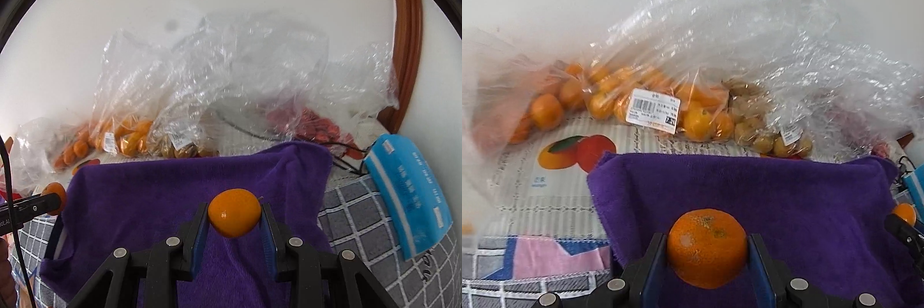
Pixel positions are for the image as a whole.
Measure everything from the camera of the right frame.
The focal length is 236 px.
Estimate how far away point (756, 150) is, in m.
0.266
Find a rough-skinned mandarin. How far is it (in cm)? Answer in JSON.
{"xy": [707, 247], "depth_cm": 10.0}
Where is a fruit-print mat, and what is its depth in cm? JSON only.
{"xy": [558, 174], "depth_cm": 19.0}
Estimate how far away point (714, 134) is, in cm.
25.0
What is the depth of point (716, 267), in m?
0.099
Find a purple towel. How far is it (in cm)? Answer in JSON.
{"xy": [749, 189], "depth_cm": 22.1}
